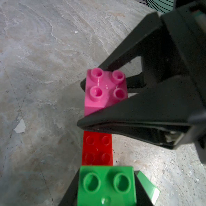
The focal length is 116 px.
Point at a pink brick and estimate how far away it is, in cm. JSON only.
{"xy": [105, 89], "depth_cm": 8.4}
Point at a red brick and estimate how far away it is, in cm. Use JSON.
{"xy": [97, 150], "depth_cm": 10.5}
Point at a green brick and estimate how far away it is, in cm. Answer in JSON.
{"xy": [106, 183], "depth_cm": 6.3}
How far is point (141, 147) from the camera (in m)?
0.188
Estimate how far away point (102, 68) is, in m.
0.091
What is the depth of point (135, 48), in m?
0.081
